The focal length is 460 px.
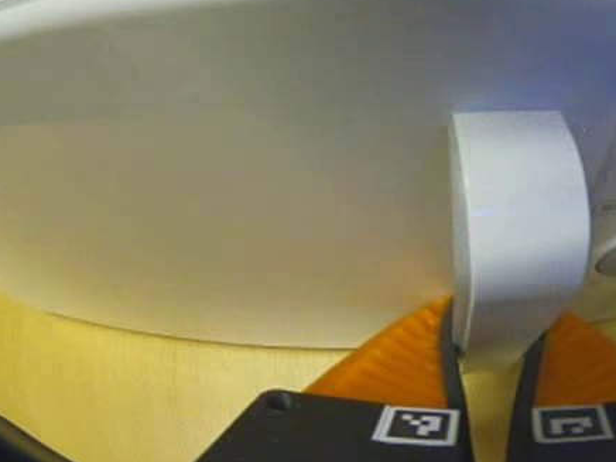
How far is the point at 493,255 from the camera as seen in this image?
78mm

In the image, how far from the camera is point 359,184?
10.9 cm

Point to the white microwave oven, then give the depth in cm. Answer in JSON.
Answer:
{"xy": [269, 151], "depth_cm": 10.4}

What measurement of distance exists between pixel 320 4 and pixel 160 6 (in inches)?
1.32

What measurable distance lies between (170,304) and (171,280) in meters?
0.032

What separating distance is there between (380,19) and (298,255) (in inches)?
3.51

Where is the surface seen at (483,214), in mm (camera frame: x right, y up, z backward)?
(31, 3, -77)

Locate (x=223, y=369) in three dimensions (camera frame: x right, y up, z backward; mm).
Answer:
(-54, -89, -248)

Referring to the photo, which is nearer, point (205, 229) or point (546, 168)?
point (546, 168)

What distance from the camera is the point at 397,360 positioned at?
11.4cm

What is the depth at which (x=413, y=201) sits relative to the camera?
112mm

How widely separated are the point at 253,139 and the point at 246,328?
0.449 feet

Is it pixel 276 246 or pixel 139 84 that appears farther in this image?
pixel 276 246

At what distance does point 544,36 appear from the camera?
6.6cm

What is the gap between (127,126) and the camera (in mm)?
108

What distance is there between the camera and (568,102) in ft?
0.252

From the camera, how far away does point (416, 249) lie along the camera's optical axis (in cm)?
13.1

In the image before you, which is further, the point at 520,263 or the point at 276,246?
the point at 276,246
